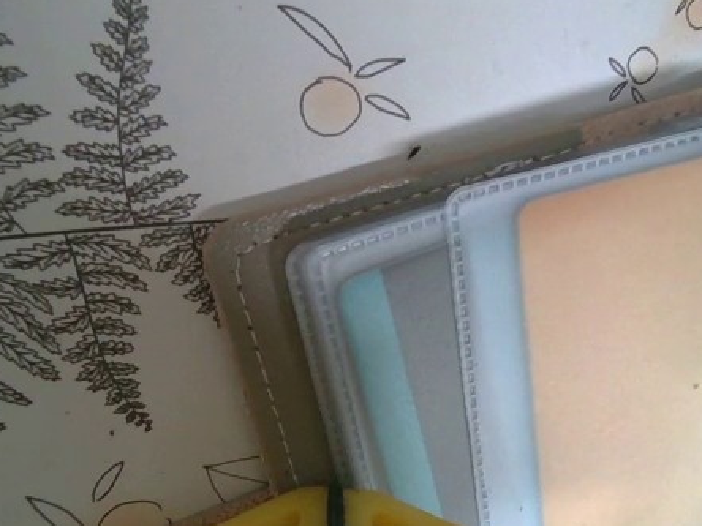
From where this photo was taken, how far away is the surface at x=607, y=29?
That's 9.6 centimeters.

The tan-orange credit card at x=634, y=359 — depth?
Close to 9.9 centimeters.

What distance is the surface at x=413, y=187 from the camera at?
Approximately 8.9 centimeters.

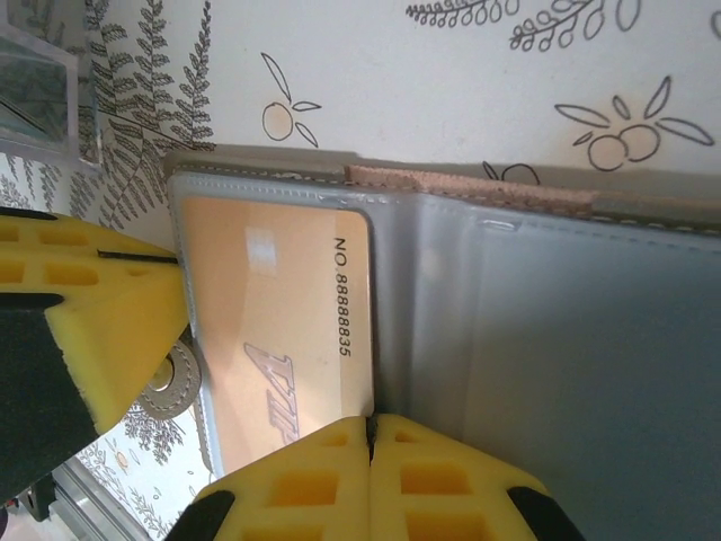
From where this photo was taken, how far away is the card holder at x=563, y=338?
That's 7.0 centimeters.

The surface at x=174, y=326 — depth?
Close to 11.4 centimeters.

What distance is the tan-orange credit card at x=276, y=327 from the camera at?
Approximately 10.0 centimeters.

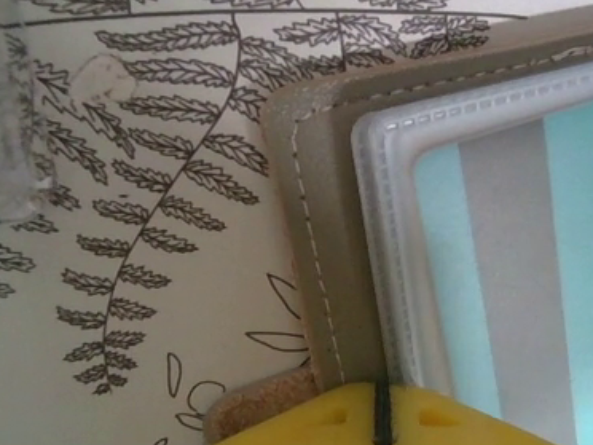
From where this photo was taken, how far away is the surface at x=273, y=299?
That's 9.1 centimeters.

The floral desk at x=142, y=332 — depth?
Close to 8.9 centimeters.

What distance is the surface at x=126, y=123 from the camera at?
Approximately 7.9 centimeters.

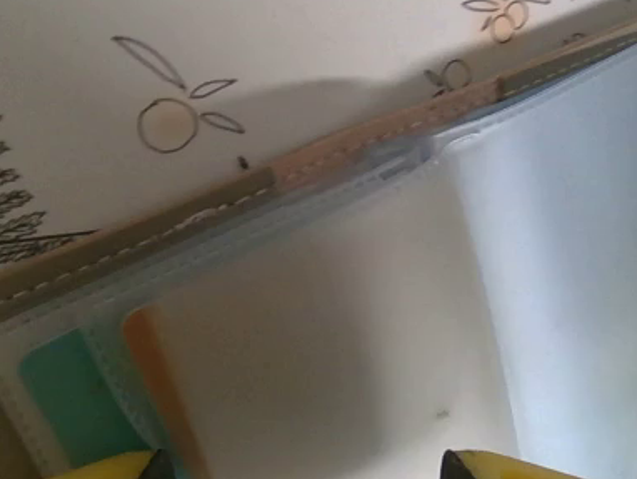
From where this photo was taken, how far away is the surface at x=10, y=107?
That's 8.3 centimeters.

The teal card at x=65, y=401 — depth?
Close to 9.1 centimeters.

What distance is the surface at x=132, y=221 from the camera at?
Approximately 9.4 centimeters.

